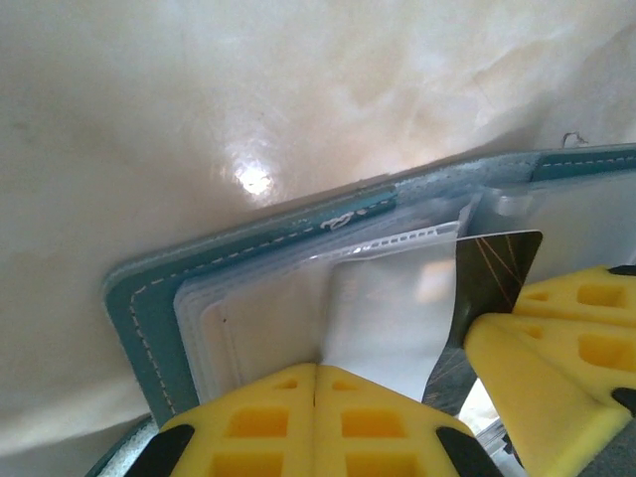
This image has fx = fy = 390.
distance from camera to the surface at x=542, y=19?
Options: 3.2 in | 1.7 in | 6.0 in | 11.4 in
3.2 in

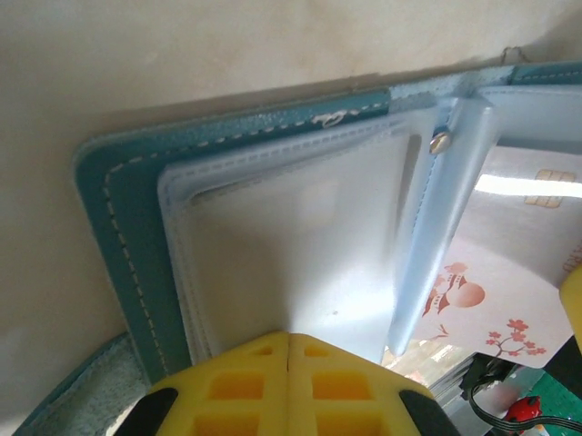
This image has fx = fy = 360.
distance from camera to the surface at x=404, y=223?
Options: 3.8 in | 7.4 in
3.8 in

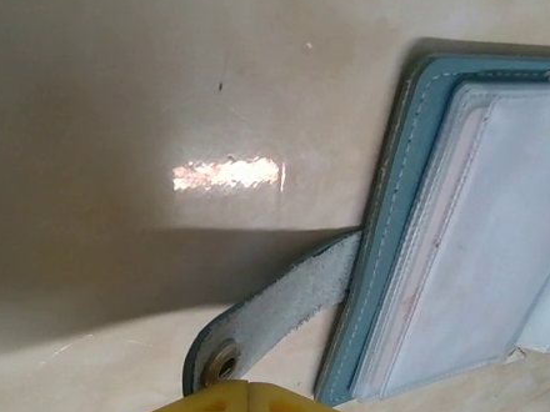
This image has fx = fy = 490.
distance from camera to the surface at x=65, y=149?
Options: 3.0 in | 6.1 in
3.0 in

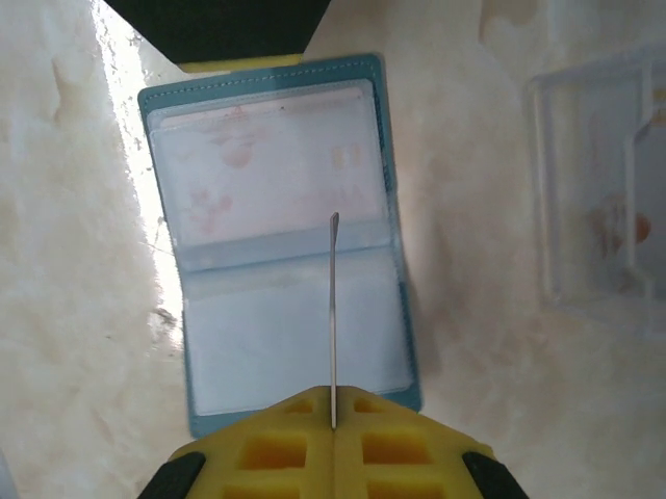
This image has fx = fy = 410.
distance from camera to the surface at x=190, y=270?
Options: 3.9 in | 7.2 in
7.2 in

